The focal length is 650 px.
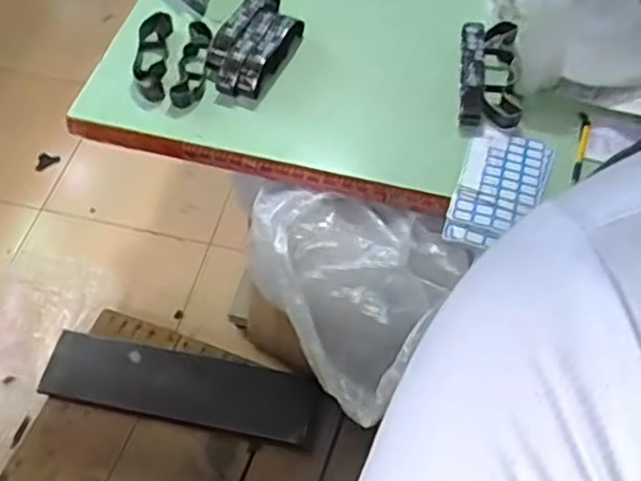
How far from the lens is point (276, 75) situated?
119.3 centimetres

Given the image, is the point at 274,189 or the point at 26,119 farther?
the point at 26,119

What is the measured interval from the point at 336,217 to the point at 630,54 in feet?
1.89

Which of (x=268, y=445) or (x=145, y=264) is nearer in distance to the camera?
(x=268, y=445)

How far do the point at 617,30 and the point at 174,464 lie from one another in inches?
46.07

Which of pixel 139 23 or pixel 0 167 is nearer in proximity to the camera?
pixel 139 23

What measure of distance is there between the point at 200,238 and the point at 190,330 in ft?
1.13

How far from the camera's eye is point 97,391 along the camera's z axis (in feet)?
4.76

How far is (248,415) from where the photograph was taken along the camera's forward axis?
4.671 feet

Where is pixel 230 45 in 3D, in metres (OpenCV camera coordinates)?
(-0.149, -0.325, 1.089)

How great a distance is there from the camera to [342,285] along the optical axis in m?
1.01

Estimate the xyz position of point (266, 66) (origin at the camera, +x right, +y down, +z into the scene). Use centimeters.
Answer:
(-9.4, -30.2, 113.3)

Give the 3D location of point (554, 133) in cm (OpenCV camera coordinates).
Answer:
(36.8, -16.8, 102.8)

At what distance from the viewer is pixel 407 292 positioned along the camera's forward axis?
994 mm

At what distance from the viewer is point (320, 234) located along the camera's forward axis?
3.347ft

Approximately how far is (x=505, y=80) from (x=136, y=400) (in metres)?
1.01

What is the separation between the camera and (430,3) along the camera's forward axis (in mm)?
1199

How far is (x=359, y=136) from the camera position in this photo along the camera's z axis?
147.6 cm

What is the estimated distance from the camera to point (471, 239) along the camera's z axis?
945 mm

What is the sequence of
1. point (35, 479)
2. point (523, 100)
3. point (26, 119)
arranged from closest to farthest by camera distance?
1. point (523, 100)
2. point (35, 479)
3. point (26, 119)

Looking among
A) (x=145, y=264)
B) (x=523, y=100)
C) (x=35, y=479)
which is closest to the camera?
(x=523, y=100)

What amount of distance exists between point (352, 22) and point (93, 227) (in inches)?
39.39

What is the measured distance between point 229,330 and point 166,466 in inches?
21.41
